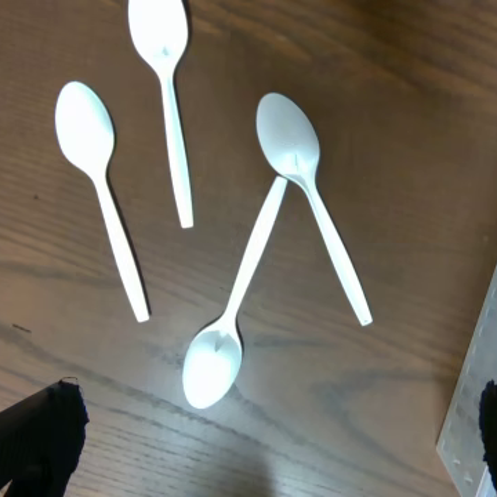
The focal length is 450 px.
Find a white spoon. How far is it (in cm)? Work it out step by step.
Position in the image: (86, 135)
Endpoints: (72, 81), (122, 284)
Size in pixels = sqrt((122 - 72)^2 + (284 - 81)^2) = 209 px
True size ≈ 14.0 cm
Depth = focal length * true size / size in pixels = 450 * 14.0 / 209 = 30.1 cm
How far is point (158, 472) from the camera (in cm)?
31.1
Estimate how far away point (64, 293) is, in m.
0.306
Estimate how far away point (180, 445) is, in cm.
31.0
